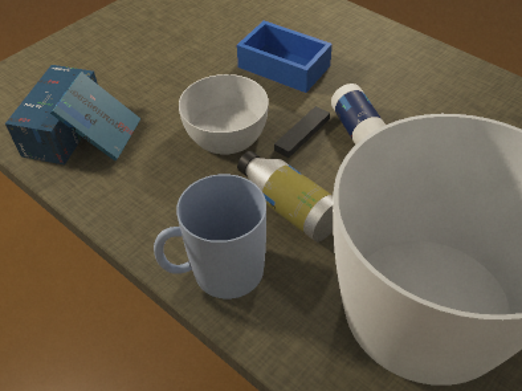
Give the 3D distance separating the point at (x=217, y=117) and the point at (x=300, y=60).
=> 183 mm
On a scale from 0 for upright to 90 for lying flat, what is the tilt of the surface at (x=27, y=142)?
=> 0 degrees
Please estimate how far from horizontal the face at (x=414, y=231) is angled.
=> 78 degrees
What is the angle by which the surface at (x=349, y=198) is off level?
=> 84 degrees
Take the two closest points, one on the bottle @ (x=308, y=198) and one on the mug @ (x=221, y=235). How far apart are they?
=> 45 mm
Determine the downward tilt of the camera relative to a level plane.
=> 48 degrees
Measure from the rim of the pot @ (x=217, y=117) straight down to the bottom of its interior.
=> 44 mm
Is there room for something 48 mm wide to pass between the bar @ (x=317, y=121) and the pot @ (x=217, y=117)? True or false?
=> false
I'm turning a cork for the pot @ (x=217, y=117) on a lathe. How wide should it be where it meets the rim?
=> 116 mm
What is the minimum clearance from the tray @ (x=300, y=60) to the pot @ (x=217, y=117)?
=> 72 mm
